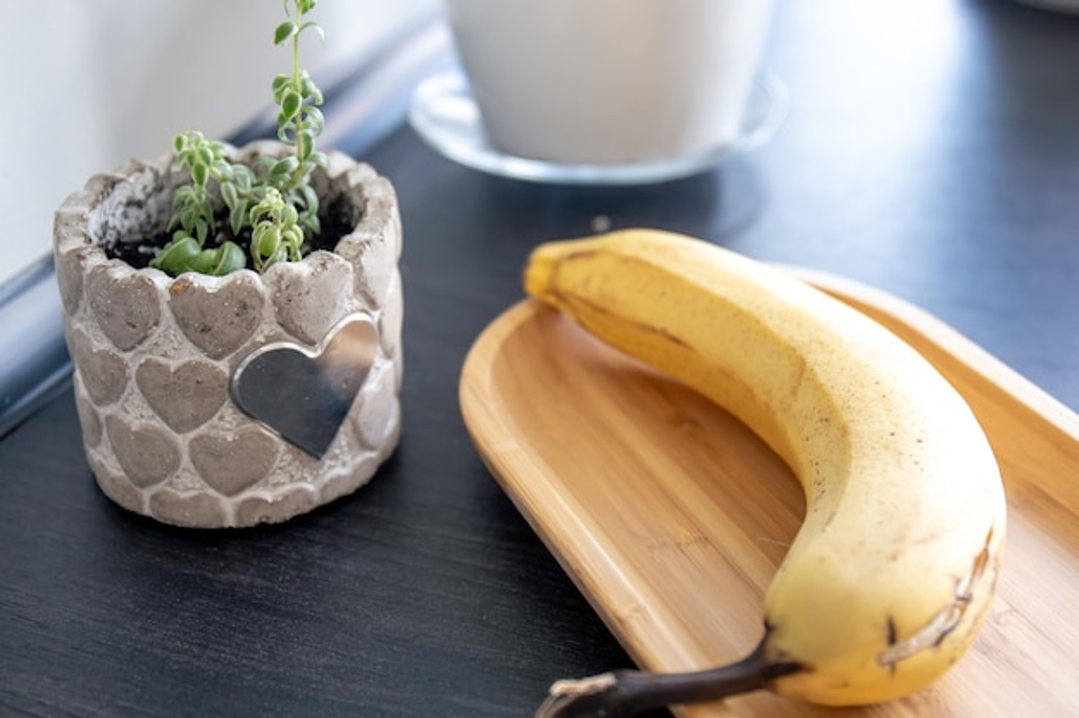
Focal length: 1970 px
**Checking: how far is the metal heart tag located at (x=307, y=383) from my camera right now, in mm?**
The range from the camera to the metal heart tag located at (x=307, y=383) is 494 millimeters.

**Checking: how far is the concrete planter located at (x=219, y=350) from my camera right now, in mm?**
The range from the camera to the concrete planter located at (x=219, y=350) is 479 millimeters.

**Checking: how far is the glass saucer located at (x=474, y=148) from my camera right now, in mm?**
The range from the camera to the glass saucer located at (x=474, y=148) is 693 millimeters.

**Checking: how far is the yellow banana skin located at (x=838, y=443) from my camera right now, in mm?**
The range from the camera to the yellow banana skin located at (x=838, y=443) is 484 millimeters.

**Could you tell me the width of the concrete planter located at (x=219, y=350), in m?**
Side to side, the width of the concrete planter located at (x=219, y=350) is about 0.085 meters.

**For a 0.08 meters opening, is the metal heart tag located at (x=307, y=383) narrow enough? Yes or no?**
Yes

